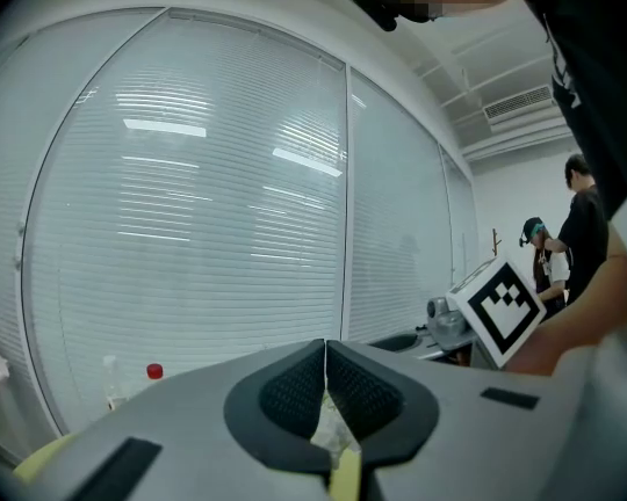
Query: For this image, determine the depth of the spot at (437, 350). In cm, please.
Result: That's 10.9cm.
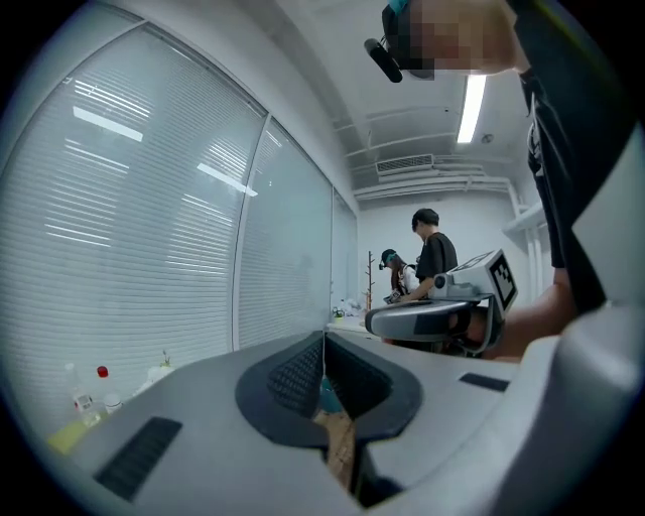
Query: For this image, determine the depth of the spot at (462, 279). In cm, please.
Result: That's 14.9cm.
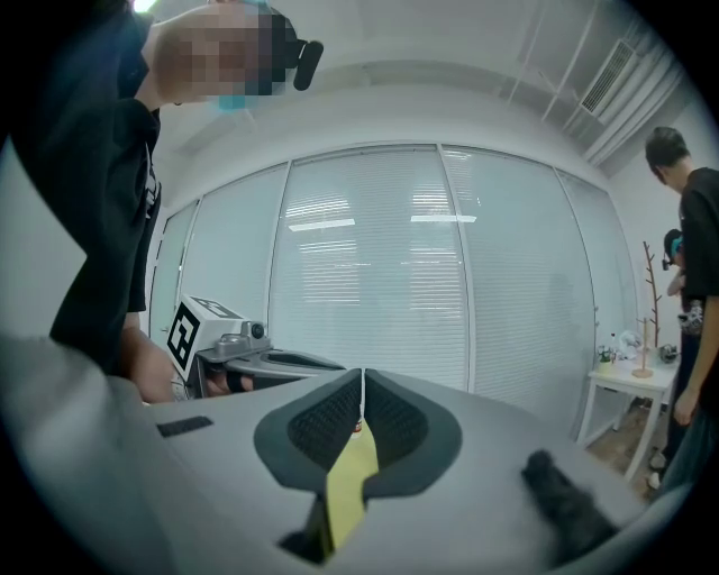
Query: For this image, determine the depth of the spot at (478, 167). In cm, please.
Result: That's 87.6cm.
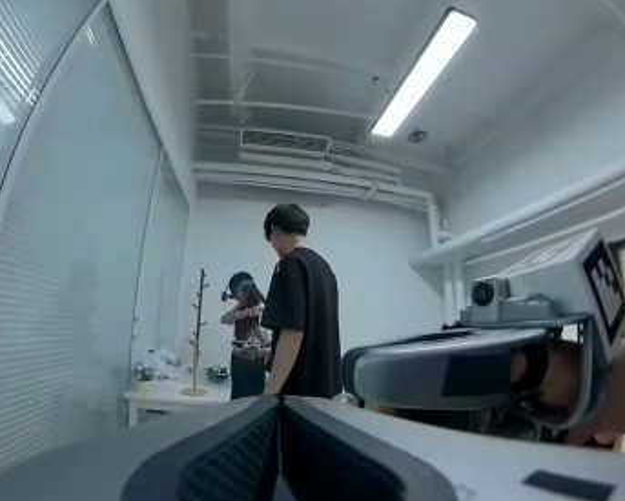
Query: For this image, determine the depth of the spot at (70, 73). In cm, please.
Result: That's 63.8cm.
